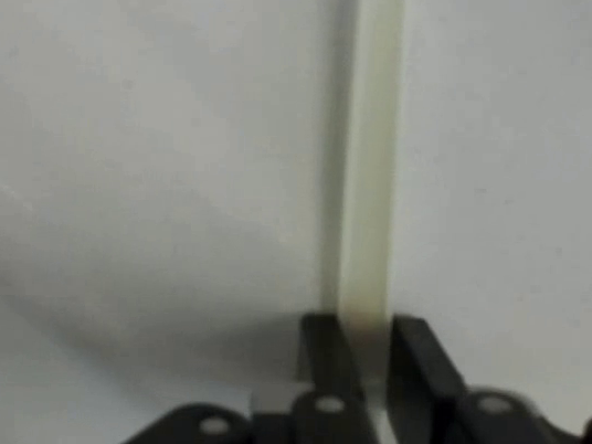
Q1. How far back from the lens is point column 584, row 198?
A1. 16.7 cm

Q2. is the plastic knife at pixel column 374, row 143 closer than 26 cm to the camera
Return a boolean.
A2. true

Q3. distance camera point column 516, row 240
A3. 16.9 cm

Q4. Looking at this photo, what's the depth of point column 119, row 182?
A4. 15.6 cm

